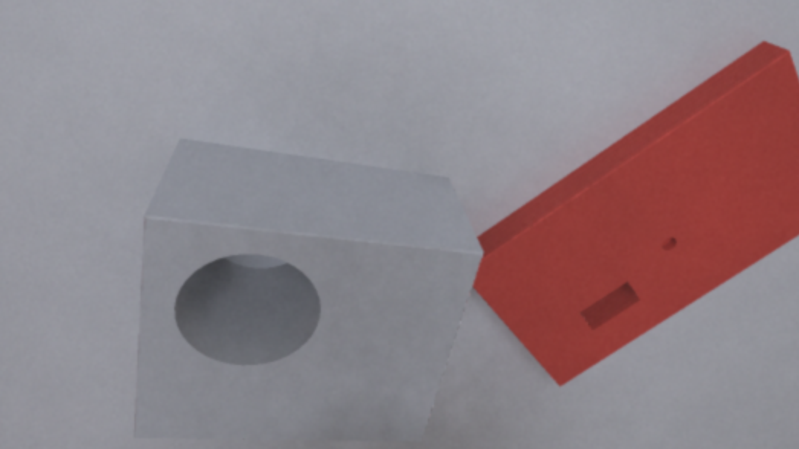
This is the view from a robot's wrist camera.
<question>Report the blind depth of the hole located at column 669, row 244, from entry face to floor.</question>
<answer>Approximately 3 mm</answer>
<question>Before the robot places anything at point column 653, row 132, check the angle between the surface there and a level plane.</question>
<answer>Approximately 89 deg</answer>
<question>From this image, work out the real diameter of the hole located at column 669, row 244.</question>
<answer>Approximately 6 mm</answer>
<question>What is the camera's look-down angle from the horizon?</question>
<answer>Approximately 58 deg</answer>
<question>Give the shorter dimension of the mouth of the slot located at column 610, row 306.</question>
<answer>Approximately 12 mm</answer>
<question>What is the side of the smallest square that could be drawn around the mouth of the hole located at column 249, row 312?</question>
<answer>Approximately 36 mm</answer>
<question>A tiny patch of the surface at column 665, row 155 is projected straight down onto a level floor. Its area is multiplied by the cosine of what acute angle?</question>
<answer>Approximately 0 deg</answer>
